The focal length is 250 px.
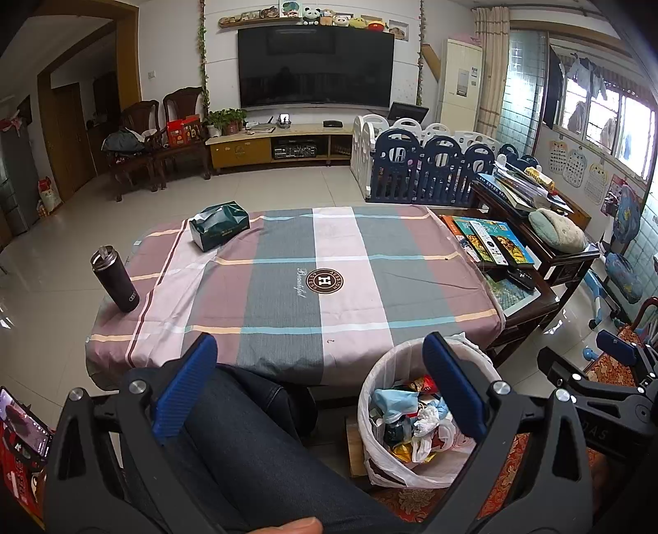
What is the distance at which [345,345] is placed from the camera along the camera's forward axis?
1.449ft

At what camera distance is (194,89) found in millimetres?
2078

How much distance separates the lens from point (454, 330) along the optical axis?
45.8 centimetres

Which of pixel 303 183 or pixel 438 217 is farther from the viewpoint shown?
pixel 303 183

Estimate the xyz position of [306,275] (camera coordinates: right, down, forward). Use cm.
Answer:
(-2.7, 2.6, 58.7)

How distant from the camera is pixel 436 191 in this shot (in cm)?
183.9

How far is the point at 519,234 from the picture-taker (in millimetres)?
691

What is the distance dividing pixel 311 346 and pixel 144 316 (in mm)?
388

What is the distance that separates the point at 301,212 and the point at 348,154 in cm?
198.9

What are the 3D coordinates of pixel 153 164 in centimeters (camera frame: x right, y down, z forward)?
(-175.2, -105.4, 211.3)

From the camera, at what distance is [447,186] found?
1.809 m

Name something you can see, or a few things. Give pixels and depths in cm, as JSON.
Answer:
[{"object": "green tissue box", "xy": [220, 224], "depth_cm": 65.2}, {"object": "plaid cloth", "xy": [288, 267], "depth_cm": 60.9}, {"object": "black bottle", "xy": [117, 279], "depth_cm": 42.5}, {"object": "bin", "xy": [371, 383], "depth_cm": 37.4}]

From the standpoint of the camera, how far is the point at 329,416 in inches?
27.86

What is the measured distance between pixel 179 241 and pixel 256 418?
0.597m

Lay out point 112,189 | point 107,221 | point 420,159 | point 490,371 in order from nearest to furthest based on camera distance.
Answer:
point 490,371 → point 420,159 → point 107,221 → point 112,189

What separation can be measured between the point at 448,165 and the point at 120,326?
214.2 cm

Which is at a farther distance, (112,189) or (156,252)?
(112,189)

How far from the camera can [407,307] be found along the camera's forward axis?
0.508 meters
